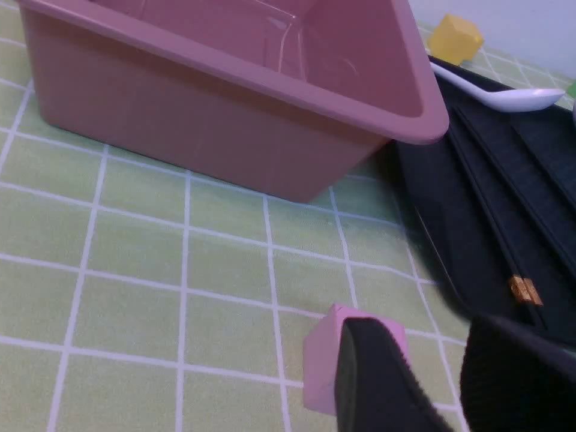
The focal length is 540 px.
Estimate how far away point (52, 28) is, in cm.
23.9
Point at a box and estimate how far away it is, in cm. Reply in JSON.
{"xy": [218, 113], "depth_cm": 27.0}
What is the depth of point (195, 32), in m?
0.426
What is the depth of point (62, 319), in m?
0.232
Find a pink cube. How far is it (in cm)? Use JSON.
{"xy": [321, 365], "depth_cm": 24.1}
